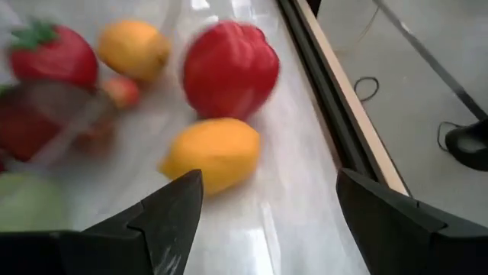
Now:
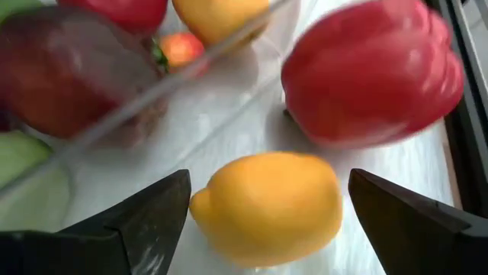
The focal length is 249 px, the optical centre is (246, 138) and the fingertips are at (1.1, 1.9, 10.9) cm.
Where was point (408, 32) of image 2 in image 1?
[230, 39]
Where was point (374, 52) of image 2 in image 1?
[216, 54]
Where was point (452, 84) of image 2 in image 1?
[269, 61]
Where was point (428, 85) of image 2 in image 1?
[249, 64]
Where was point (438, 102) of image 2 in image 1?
[263, 71]
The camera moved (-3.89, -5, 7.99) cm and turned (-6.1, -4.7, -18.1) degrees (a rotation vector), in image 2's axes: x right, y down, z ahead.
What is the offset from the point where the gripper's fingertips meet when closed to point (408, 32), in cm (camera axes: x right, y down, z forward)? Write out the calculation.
In image 1: (230, 39)
Lens distortion: small
Without the rotation = (230, 39) rotated by (6.1, 4.7, 18.1) degrees = (287, 10)
Shift in x = 287 - 408 = -121 px
Pixels from centre = 287 - 246 = 41 px
Depth = (focal length * move right - pixels from centre * move ahead) / shift = (249 * (-3.89) - 41 * 7.99) / (-121) = (-968.61 - 327.59) / (-121) = -1296.2 / (-121) = 10.7 cm
Right of the camera = (x - centre x) * depth / focal length = (408 - 246) * 10.7 / 249 = 7.0 cm
Down from the camera = (y - centre y) * depth / focal length = (32 - 138) * 10.7 / 249 = -4.6 cm
Offset = (right, down, depth) - fingertips = (7.0, -4.6, 10.7) - (1.1, 1.9, 10.9) = (5.9, -6.5, -0.2) cm
Between the fingers? no
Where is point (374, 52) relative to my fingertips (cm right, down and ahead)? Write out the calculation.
In image 1: (216, 54)
Lens distortion: small
Without the rotation = (216, 54) rotated by (6.1, 4.7, 18.1) degrees = (268, 22)
Shift in x = 268 - 374 = -106 px
Pixels from centre = 268 - 246 = 22 px
Depth = (focal length * move right - pixels from centre * move ahead) / shift = (249 * (-3.89) - 22 * 7.99) / (-106) = (-968.61 - 175.78) / (-106) = -1144.39 / (-106) = 10.8 cm
Right of the camera = (x - centre x) * depth / focal length = (374 - 246) * 10.8 / 249 = 5.6 cm
Down from the camera = (y - centre y) * depth / focal length = (52 - 138) * 10.8 / 249 = -3.7 cm
Offset = (right, down, depth) - fingertips = (5.6, -3.7, 10.8) - (1.1, 1.9, 10.9) = (4.5, -5.6, -0.1) cm
Between the fingers? no
